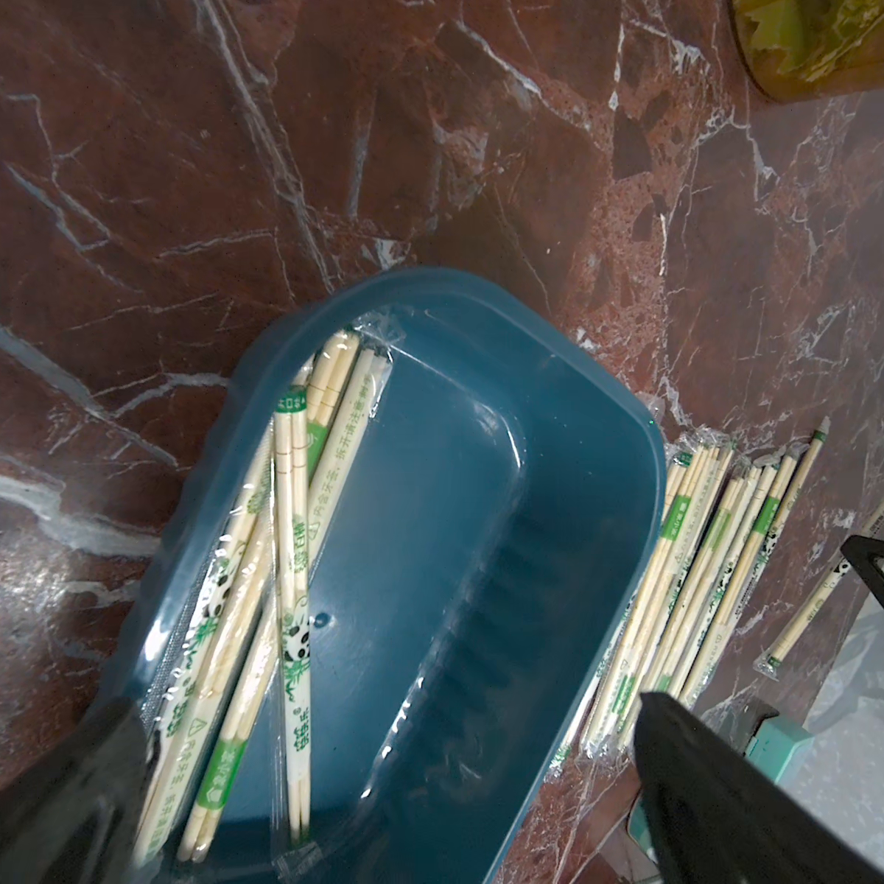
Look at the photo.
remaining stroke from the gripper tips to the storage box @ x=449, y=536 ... 11.5cm
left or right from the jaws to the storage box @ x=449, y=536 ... Right
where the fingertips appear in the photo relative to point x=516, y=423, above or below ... Below
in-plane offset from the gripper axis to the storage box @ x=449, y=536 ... Right by 2.7cm and down by 4.6cm
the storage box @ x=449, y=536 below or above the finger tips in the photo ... Above
